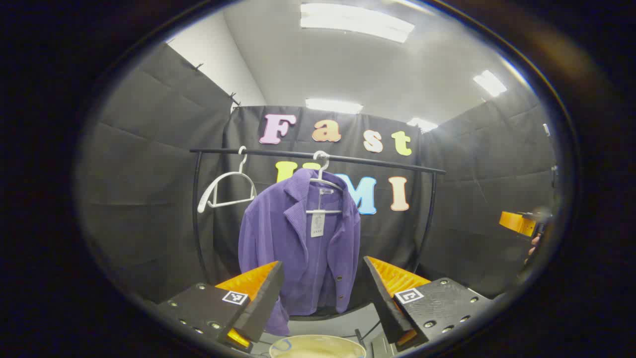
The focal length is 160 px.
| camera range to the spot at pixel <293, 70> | 1.885 m |
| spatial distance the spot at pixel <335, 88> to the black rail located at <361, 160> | 2.630 m |
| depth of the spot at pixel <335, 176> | 0.459 m |
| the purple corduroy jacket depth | 0.345 m |
